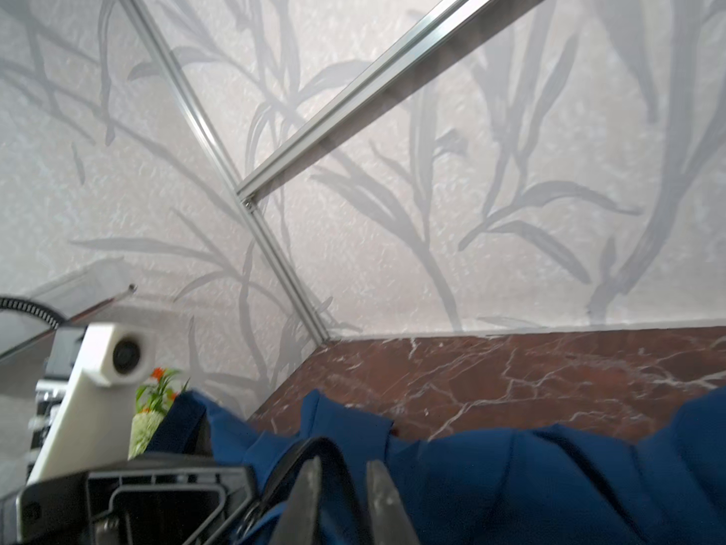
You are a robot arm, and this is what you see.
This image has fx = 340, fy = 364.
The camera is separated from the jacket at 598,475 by 20.5 cm.
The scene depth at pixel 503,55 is 39.6 cm.
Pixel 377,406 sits 50.3 cm from the camera.
